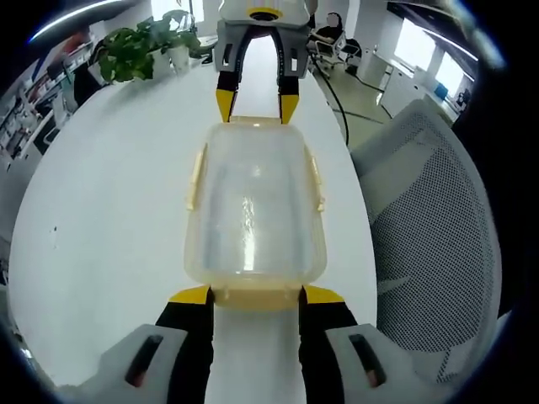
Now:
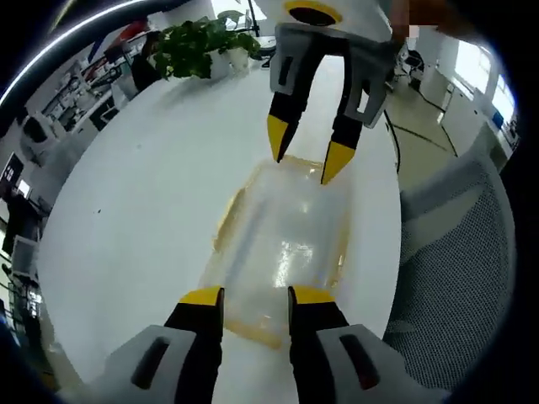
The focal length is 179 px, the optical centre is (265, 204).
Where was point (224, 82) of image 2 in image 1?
[166, 82]
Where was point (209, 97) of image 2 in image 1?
[153, 95]
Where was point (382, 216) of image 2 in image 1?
[338, 173]
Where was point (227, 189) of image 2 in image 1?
[183, 172]
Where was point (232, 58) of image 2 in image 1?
[173, 57]
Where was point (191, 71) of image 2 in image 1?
[134, 74]
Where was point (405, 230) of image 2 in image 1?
[362, 184]
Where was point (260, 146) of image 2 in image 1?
[209, 129]
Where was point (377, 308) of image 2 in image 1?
[360, 254]
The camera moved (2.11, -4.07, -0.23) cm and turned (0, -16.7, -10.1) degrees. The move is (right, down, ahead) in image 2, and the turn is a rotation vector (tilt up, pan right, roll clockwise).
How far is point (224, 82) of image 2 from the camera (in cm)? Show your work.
Match in image 1: (166, 82)
Lens distortion: too large to triangulate
Depth ≈ 49.8 cm
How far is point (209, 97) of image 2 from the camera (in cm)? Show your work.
Match in image 1: (153, 95)
Lens distortion: too large to triangulate
Depth ≈ 45.5 cm
